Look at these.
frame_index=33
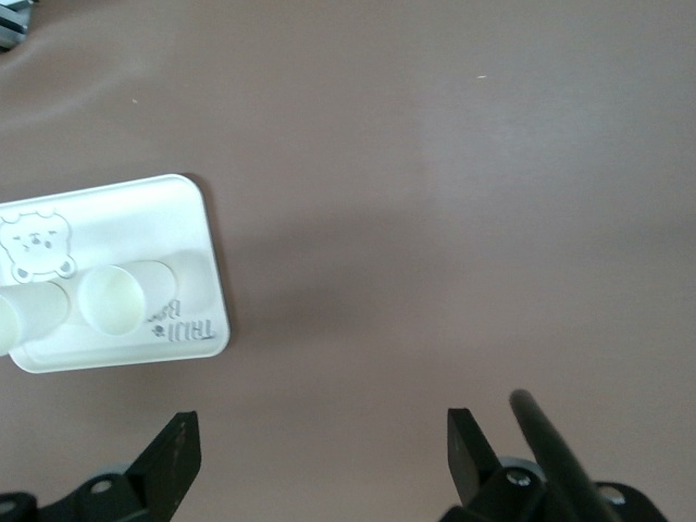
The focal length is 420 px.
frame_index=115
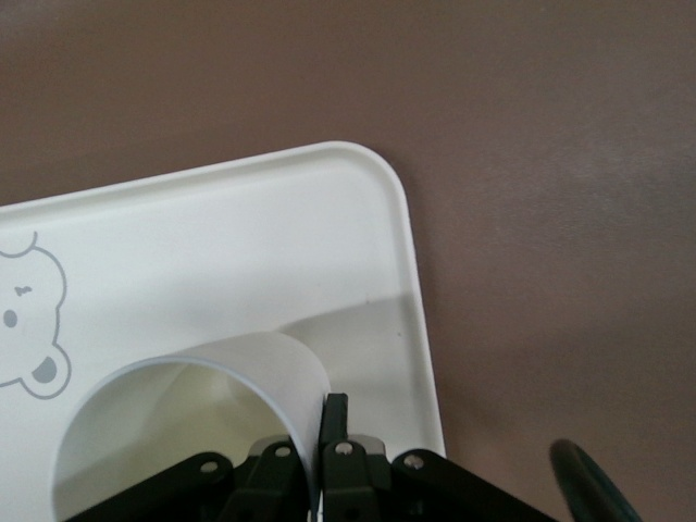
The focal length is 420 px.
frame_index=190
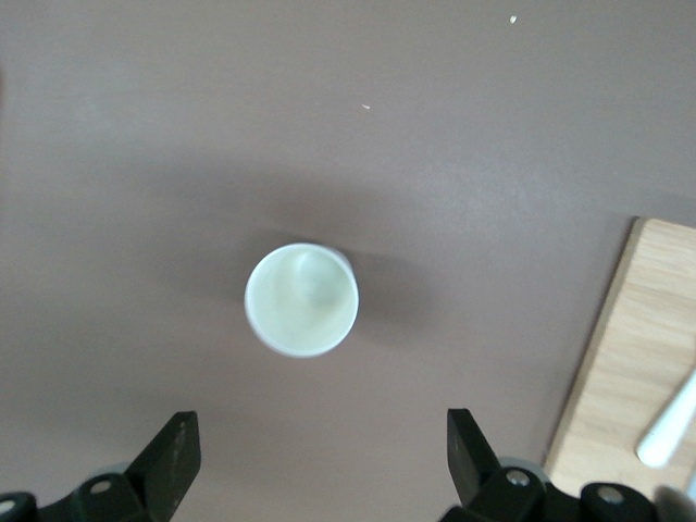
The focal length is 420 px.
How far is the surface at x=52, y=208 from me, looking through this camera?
About 0.366 m.
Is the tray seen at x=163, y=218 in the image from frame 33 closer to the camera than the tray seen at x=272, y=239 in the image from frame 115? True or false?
False.
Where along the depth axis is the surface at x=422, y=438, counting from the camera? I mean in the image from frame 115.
About 0.200 m.
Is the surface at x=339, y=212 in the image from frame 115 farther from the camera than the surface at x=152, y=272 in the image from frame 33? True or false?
False.
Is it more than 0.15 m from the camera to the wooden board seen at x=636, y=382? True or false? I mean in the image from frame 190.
True.
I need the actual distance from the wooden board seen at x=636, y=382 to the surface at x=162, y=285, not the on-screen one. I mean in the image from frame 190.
About 0.403 m.
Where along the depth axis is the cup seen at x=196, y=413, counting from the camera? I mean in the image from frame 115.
About 0.192 m.
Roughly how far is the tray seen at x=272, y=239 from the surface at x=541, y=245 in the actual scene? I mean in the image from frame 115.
About 0.127 m.
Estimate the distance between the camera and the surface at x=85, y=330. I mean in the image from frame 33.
About 0.536 m.
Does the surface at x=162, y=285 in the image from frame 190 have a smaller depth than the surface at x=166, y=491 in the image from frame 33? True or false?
False.
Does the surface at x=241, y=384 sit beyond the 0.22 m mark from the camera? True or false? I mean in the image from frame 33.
True.
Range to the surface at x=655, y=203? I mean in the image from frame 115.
About 0.188 m.
